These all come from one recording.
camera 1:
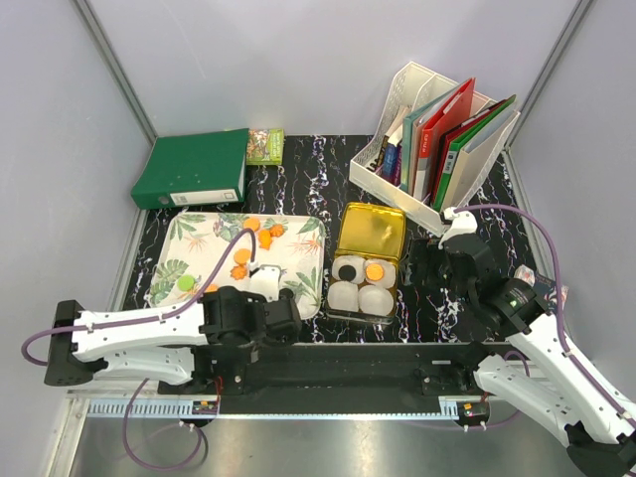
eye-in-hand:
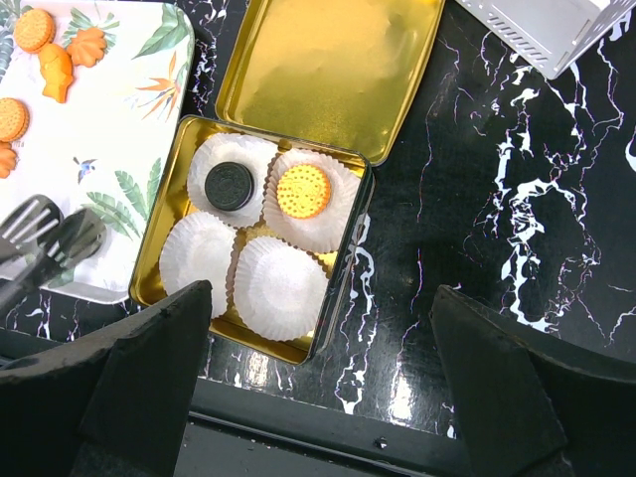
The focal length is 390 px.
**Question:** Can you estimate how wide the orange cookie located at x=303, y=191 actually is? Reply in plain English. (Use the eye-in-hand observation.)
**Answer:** The breadth of the orange cookie located at x=303, y=191 is about 1.9 in.

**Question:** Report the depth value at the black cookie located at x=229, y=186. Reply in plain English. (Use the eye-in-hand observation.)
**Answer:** The black cookie located at x=229, y=186 appears at a camera distance of 13.9 in.

